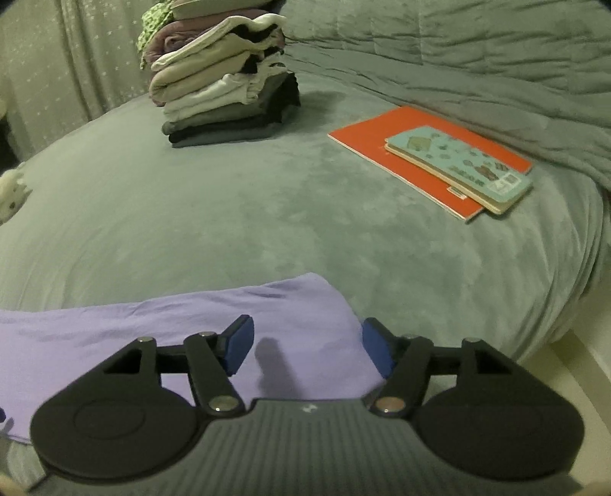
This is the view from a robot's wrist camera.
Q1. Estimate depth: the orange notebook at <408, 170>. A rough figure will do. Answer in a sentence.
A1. I'd estimate 286 millimeters.

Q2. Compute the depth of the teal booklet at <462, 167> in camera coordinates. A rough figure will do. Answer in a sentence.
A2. That's 257 millimeters.

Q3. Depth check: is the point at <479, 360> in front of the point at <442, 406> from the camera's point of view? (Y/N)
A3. N

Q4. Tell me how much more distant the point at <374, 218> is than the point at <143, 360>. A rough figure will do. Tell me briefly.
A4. About 171 millimeters.

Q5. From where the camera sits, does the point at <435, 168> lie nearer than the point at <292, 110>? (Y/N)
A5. Y

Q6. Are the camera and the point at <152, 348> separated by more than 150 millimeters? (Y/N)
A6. N

